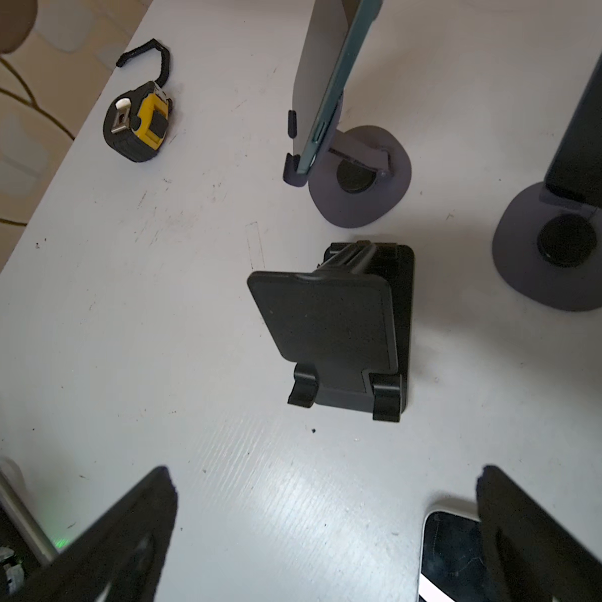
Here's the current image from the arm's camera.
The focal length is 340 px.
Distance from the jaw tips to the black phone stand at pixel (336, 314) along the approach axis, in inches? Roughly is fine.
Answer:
3 in
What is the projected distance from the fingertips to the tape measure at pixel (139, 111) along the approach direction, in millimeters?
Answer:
317 mm
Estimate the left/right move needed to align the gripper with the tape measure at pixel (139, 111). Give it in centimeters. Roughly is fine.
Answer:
18 cm left
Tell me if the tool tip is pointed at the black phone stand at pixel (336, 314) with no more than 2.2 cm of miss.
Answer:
yes
